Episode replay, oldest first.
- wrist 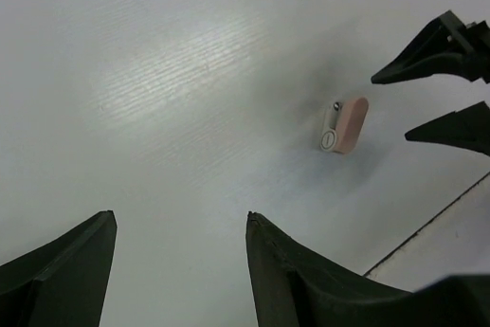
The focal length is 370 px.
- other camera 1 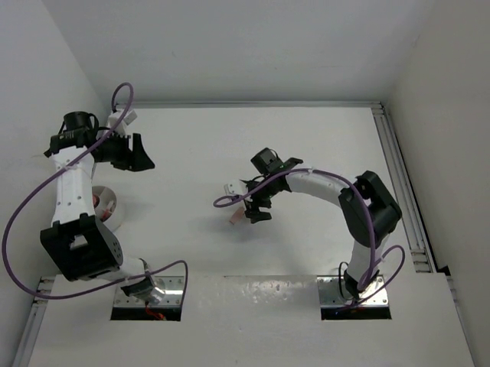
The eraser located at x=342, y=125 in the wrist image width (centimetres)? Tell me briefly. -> Close to 4.2 cm.
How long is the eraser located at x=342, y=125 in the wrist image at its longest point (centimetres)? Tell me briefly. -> 6.1 cm end to end.
